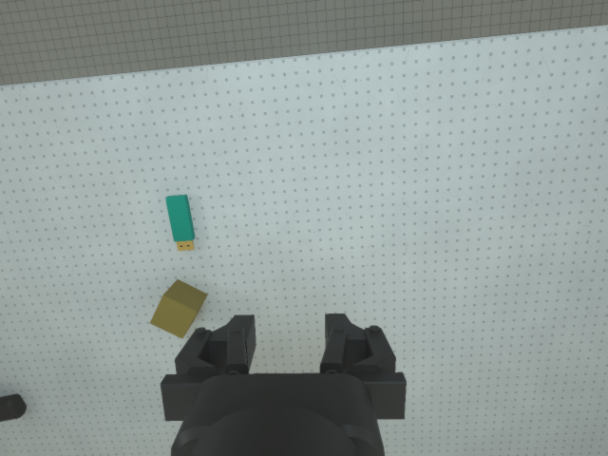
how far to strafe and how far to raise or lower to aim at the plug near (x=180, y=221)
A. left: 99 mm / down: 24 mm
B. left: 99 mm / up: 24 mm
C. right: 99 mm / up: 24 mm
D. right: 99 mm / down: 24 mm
B. left: 99 mm / up: 24 mm

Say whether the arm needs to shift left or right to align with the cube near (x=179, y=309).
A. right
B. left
B. left

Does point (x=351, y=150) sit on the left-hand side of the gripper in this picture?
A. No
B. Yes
A. No

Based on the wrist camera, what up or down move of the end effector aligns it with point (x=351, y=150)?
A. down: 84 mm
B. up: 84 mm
B. up: 84 mm

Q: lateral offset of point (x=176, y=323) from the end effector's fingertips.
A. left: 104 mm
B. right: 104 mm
A. left: 104 mm

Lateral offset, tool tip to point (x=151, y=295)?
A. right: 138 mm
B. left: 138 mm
B. left: 138 mm

